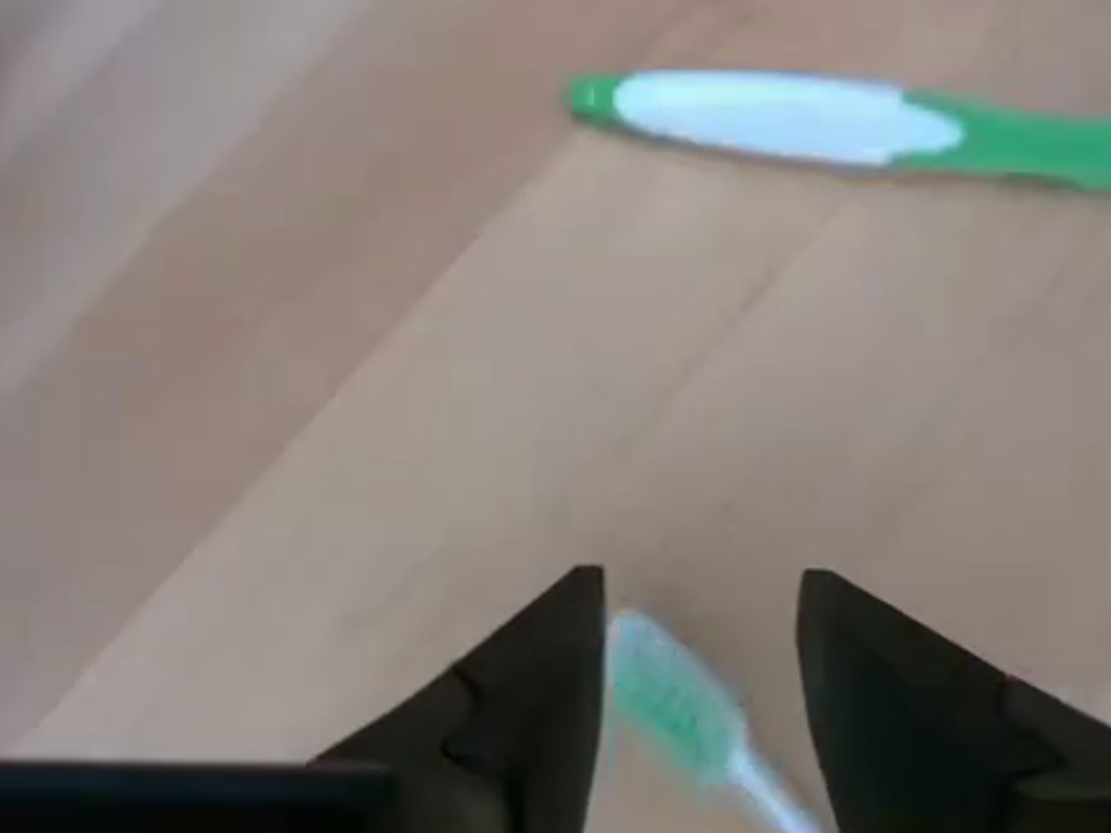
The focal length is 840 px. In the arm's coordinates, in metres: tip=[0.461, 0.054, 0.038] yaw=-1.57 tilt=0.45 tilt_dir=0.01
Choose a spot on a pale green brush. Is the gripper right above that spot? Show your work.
Pale green brush: pixel (698, 734)
Going straight down, the gripper lands at: (680, 586)
Gap right in the picture: about 0.003 m
Gap up in the picture: about -0.027 m
Picture right, in the arm's axes = (cos(yaw), sin(yaw)) = (cos(-1.57), sin(-1.57)) = (0.001, -1.000)
Picture up, in the arm's axes = (-sin(yaw), cos(yaw)) = (1.000, 0.001)
Move = gap right * picture right + gap up * picture up = 0.003 * (0.001, -1.000) + (-0.027) * (1.000, 0.001) = (-0.027, -0.003) m
Goal = tip + move = (0.461, 0.054) + (-0.027, -0.003) = (0.434, 0.051) m
Length of the move = sqrt((-0.027)^2 + (-0.003)^2) = 0.027 m
Lined up (within 0.02 m)? 0.027 >= 0.02, so no
